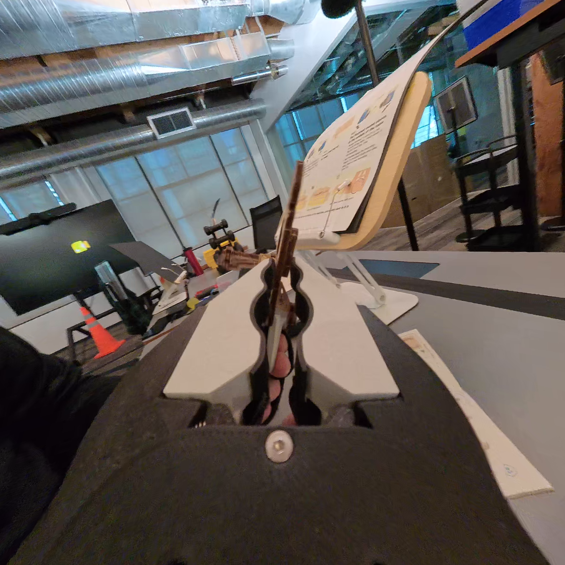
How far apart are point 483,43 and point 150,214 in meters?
5.180

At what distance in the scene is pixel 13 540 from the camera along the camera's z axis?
22.1cm

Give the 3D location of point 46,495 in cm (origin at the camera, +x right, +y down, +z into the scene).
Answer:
(-26.2, 23.7, 26.3)

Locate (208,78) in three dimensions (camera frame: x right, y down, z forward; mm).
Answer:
(-976, -2696, 3127)

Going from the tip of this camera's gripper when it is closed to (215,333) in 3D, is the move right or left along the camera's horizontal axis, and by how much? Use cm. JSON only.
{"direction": "left", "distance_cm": 2.4}

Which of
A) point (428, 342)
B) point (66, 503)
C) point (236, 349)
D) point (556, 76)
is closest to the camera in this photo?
point (66, 503)

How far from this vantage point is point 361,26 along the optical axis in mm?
1465

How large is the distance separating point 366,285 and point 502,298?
0.184 meters

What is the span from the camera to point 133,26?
2.148m

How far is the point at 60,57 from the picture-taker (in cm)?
271.4

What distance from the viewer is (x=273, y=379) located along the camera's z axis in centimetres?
21.8

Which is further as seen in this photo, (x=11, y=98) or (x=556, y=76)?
(x=11, y=98)

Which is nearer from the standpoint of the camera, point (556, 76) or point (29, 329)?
point (556, 76)

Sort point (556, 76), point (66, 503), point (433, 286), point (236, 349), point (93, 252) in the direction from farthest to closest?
point (93, 252), point (556, 76), point (433, 286), point (236, 349), point (66, 503)

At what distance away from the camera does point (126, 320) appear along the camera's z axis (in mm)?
2071

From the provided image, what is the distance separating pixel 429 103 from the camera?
4102mm

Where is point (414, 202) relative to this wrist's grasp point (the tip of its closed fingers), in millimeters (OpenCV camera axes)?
(1807, -1078, 3102)

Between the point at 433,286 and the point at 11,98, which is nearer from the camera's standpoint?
the point at 433,286

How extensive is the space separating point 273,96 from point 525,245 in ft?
14.864

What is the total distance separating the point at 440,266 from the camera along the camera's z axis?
49.4 centimetres

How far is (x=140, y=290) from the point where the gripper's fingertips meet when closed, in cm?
520.9

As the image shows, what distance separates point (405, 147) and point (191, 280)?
64.45 inches

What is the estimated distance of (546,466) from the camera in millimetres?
168

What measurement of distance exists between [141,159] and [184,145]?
2.877ft

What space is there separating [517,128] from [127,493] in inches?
82.46

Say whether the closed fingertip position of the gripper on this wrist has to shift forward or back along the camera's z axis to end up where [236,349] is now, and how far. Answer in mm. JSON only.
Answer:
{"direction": "back", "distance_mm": 77}

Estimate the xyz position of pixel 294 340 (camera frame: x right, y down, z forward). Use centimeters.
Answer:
(2.2, 11.0, 44.7)
